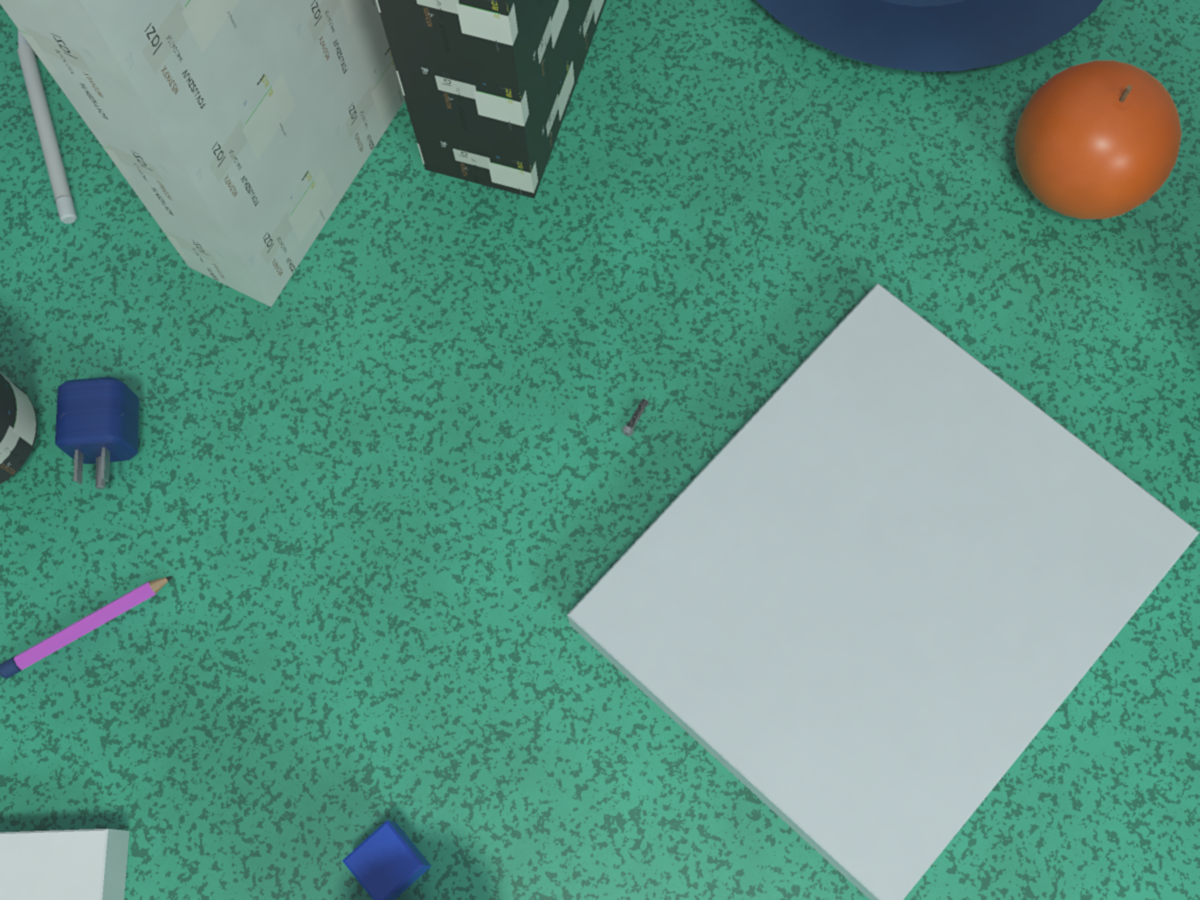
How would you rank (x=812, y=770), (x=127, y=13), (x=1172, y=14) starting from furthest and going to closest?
(x=1172, y=14) > (x=812, y=770) > (x=127, y=13)

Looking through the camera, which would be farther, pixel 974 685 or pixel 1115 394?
pixel 1115 394

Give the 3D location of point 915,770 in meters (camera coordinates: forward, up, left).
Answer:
(0.560, -0.137, -0.135)

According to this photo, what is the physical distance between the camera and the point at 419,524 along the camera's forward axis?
62.6 cm

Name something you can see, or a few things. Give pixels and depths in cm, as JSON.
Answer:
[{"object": "bolt", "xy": [634, 418], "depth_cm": 63.5}, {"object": "cube", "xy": [386, 862], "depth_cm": 55.3}]

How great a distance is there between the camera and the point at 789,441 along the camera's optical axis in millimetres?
609

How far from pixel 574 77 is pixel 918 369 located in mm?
240

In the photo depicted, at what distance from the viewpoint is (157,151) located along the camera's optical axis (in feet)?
1.749

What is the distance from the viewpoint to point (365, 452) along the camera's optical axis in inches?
25.12

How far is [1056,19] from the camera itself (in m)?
0.690

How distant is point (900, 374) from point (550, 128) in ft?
0.713

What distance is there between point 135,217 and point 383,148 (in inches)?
5.26

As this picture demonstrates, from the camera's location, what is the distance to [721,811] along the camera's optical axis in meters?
0.581

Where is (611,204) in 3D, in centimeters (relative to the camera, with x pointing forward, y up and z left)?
(67.8, 12.7, -0.6)

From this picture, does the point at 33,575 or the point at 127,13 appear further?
the point at 33,575

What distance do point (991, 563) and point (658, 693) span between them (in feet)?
0.528

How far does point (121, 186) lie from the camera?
68.8 cm

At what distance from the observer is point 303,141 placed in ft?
2.025
